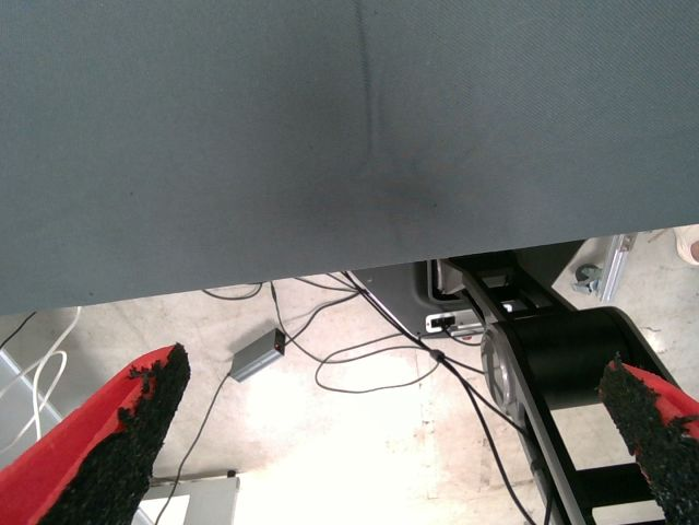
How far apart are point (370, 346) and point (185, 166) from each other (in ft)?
4.07

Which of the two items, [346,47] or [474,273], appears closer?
[346,47]

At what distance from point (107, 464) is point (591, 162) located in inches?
9.90

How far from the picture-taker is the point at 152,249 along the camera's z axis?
9.55 inches

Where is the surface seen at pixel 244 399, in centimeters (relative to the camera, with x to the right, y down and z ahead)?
(-39.8, 46.4, 150.2)

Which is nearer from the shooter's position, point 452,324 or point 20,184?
point 20,184

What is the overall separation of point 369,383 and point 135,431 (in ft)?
4.84

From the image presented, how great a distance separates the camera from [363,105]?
206mm

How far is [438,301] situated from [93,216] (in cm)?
87.7

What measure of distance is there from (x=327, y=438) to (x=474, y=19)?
1648 mm

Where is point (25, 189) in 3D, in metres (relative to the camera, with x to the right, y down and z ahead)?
(-0.171, -0.041, 0.218)

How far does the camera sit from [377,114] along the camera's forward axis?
20.9cm

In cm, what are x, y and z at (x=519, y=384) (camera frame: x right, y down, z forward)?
(19.6, 14.0, 51.2)

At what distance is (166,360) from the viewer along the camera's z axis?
0.09m

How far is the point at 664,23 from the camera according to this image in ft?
0.64

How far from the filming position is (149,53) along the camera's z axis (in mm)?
186

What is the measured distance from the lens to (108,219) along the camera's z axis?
230mm

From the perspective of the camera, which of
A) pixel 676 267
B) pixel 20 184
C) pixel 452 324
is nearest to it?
pixel 20 184

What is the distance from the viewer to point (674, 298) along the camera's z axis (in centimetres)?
135.5

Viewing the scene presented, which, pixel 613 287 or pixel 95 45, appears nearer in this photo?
pixel 95 45

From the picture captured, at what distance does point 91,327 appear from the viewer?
132.4 cm

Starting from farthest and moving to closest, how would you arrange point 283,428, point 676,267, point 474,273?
point 283,428 → point 676,267 → point 474,273
